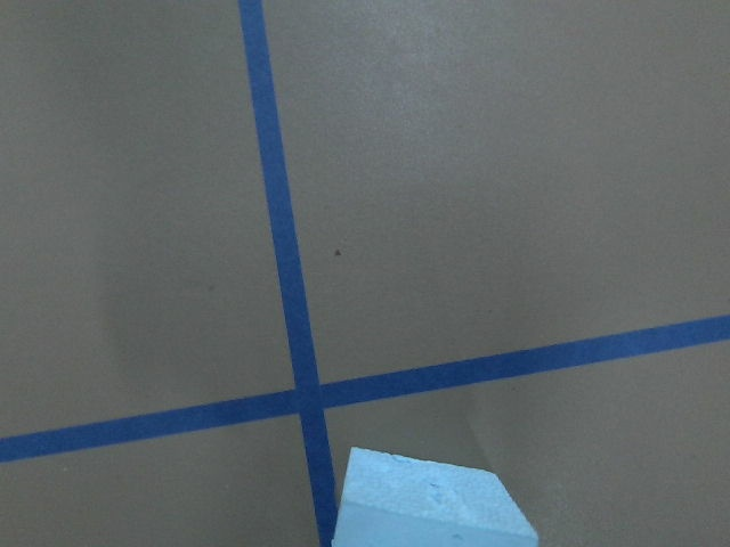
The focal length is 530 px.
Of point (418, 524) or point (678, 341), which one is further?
point (678, 341)

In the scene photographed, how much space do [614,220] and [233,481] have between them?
198 mm

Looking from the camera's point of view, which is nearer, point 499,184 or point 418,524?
point 418,524

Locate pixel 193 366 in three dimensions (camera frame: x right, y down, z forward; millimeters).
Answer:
(-74, 41, 227)

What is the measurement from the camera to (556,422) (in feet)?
0.727

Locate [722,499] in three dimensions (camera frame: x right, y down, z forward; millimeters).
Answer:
(149, 95, 218)

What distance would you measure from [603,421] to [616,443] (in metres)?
0.011

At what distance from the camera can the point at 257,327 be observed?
228 millimetres

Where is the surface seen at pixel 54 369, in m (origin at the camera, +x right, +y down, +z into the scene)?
(-0.136, 0.043, 0.229)

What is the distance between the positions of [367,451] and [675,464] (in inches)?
5.08

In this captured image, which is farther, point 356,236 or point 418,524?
point 356,236

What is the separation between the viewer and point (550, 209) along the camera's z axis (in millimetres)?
226

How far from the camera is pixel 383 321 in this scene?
22.6cm

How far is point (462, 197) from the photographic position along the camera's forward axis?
22.8 centimetres

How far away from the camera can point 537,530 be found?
0.219 metres

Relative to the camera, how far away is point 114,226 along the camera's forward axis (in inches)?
9.11

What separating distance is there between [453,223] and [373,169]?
0.042 m

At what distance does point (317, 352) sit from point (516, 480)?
0.325 ft

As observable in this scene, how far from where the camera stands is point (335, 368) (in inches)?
8.90

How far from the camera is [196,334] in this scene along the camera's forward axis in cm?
22.8

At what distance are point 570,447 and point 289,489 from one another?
120 mm
